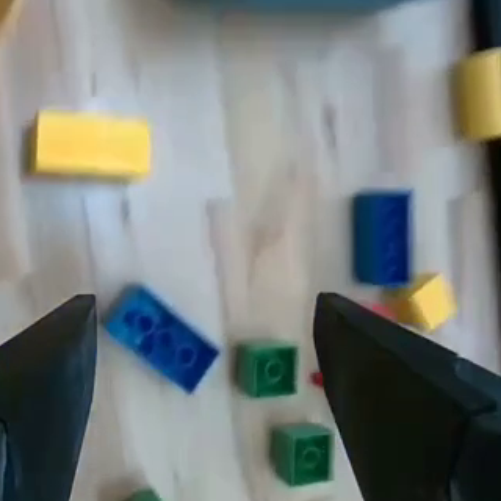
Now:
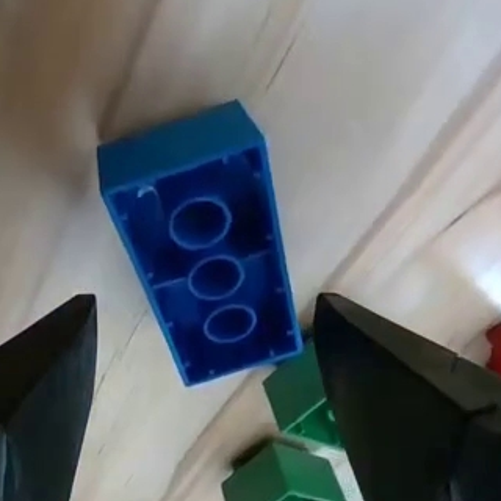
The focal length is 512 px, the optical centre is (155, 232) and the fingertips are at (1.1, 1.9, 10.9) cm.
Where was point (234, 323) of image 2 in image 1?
[187, 354]
